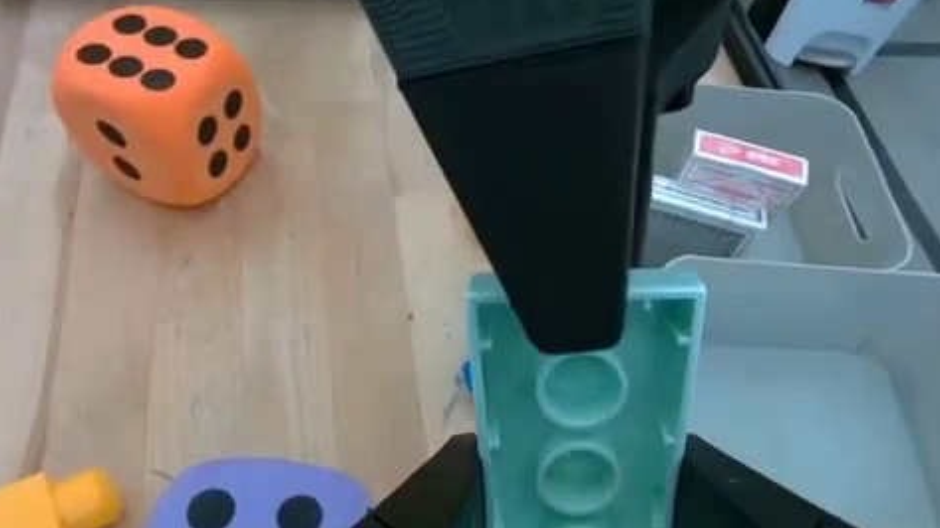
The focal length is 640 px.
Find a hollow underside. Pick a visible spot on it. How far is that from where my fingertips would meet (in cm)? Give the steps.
Where the fingertips would meet: at (571, 460), depth ≈ 10.9 cm
Hollow underside: at (579, 467), depth ≈ 9.7 cm
Ahead = object depth − fingertip depth = 9.7 − 10.9 = -1.2 cm
Right of the fingertips ≈ 0.0 cm
Down from the fingertips ≈ -0.1 cm
Total distance = √(ahead² + right² + down²) = √((-1.2)² + 0.0² + (-0.1)²) = 1.2 cm
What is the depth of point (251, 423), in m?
0.334
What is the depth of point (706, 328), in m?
0.386
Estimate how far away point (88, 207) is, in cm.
38.0
